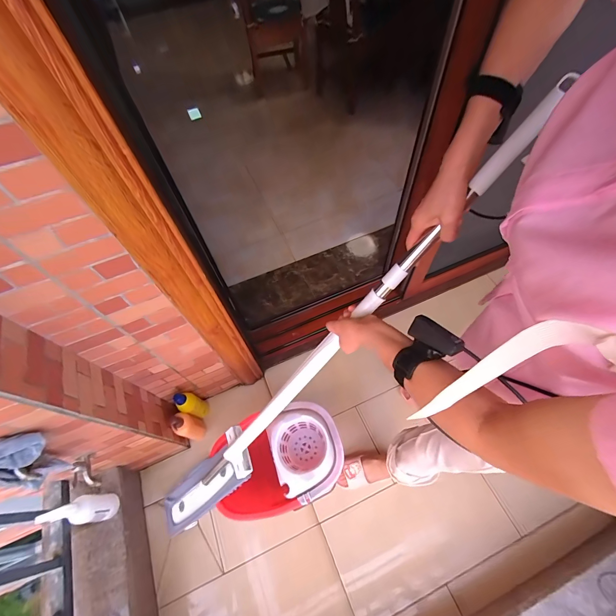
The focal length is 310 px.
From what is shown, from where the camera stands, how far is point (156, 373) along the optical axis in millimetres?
1003

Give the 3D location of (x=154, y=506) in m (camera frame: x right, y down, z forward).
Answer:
(-0.589, 0.759, 1.176)

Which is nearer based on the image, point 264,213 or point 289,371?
point 289,371

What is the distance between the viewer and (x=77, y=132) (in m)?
0.394

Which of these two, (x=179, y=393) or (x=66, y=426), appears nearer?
(x=66, y=426)

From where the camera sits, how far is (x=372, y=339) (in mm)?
490

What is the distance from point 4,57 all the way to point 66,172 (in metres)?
0.134

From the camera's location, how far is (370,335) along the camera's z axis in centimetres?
49.4

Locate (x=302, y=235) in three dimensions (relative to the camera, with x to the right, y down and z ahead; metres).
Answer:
(-0.032, -0.447, 1.885)

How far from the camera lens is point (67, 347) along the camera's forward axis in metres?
0.734

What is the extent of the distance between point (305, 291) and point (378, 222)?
2.408ft

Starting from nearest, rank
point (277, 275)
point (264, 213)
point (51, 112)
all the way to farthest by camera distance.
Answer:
point (51, 112)
point (277, 275)
point (264, 213)

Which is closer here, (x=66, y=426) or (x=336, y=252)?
(x=66, y=426)

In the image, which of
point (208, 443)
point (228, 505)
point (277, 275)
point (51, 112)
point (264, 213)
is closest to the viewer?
point (51, 112)

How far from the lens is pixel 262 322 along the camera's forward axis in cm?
149.7

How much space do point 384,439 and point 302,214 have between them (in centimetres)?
135.2

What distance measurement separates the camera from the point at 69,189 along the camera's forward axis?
0.459 meters

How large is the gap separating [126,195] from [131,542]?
1203 mm

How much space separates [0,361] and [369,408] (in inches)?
44.56

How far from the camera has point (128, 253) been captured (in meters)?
0.591

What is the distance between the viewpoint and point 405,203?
1.180 metres

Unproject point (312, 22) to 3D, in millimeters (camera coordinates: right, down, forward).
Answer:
(32, -1908, 2051)

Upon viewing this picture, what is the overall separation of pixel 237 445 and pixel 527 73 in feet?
2.882
